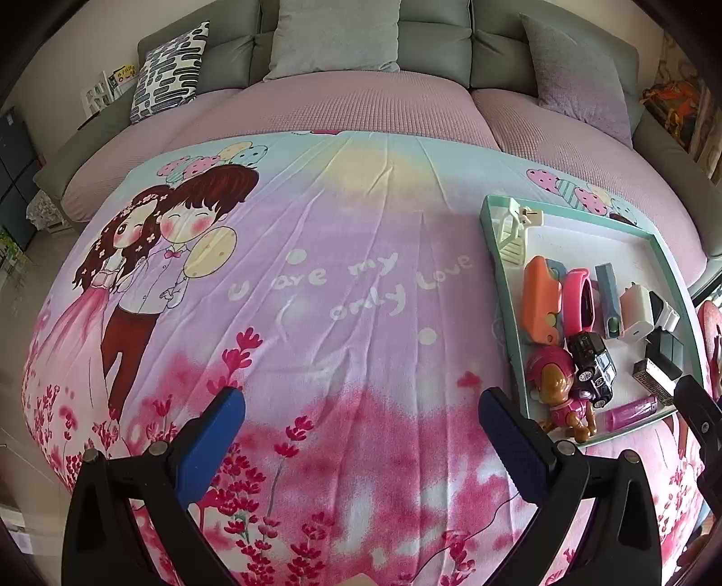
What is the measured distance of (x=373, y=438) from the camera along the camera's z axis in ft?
0.54

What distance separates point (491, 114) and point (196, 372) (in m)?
0.75

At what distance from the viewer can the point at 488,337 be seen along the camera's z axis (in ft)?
0.64

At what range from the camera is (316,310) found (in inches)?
8.44

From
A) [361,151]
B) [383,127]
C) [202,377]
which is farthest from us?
[383,127]

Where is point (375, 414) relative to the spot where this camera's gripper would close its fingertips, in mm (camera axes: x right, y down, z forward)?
(10, 34, 43)

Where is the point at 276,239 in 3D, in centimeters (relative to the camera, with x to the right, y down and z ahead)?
(-8.0, -6.9, 25.2)

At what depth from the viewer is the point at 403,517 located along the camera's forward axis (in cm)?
13.7

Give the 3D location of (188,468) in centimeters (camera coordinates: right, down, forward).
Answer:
(-5.0, 4.6, 6.0)

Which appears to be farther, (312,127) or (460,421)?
(312,127)

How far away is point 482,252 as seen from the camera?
23.4 centimetres

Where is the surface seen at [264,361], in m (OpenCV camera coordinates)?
(-0.070, 0.038, 0.194)

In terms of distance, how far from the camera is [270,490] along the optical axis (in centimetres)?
14.8

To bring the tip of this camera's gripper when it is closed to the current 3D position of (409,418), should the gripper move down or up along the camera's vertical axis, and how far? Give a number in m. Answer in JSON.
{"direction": "down", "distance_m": 0.036}

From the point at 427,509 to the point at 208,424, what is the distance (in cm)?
14.0

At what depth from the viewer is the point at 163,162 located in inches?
14.36

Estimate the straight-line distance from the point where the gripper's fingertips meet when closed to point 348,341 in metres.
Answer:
0.07

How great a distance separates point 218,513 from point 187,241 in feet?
0.89

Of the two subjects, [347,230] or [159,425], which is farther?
[347,230]

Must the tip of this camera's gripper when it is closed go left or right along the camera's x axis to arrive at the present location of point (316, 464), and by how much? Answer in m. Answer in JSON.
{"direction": "left", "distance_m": 0.028}

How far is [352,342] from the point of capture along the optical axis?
0.20m

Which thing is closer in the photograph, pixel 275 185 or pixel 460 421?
pixel 460 421

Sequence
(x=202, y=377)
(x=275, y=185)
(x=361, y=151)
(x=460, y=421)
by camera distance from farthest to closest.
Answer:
(x=361, y=151)
(x=275, y=185)
(x=202, y=377)
(x=460, y=421)

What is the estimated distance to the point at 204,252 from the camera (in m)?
0.25

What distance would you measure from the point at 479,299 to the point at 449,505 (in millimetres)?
158

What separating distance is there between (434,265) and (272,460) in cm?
19.7

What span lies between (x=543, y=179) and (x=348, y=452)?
0.40m
